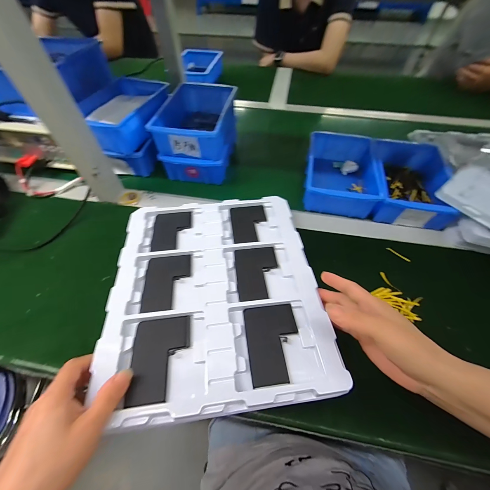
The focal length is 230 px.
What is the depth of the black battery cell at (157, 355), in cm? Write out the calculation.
Edges: (166, 318), (151, 404)
Physical size: about 10.1 cm
Apparent size = sqrt((166 - 151)^2 + (404 - 318)^2) = 87 px
Distance = focal length * physical size / apparent size = 230 * 10.1 / 87 = 26.7 cm
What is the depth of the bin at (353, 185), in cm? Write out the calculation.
Edges: (341, 133), (341, 216)
Physical size: about 17.6 cm
Apparent size = 216 - 133 = 83 px
Distance = focal length * physical size / apparent size = 230 * 17.6 / 83 = 48.8 cm
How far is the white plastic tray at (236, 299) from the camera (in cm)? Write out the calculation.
Edges: (89, 379), (352, 379)
Physical size: about 38.0 cm
Apparent size = 352 - 89 = 263 px
Distance = focal length * physical size / apparent size = 230 * 38.0 / 263 = 33.2 cm
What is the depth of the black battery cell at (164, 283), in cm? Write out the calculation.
Edges: (165, 256), (165, 310)
Physical size: about 7.8 cm
Apparent size = 310 - 256 = 54 px
Distance = focal length * physical size / apparent size = 230 * 7.8 / 54 = 33.2 cm
